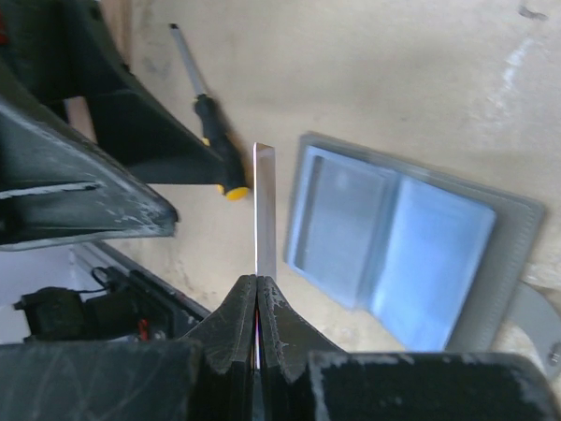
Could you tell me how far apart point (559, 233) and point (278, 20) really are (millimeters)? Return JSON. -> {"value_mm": 230}
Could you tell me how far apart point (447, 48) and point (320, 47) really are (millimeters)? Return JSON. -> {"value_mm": 90}
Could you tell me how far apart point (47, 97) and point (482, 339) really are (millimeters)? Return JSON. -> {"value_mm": 262}
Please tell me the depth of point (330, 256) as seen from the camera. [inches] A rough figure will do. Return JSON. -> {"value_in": 11}
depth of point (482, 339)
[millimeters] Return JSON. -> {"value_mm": 224}
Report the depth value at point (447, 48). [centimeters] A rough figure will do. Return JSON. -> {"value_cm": 22}
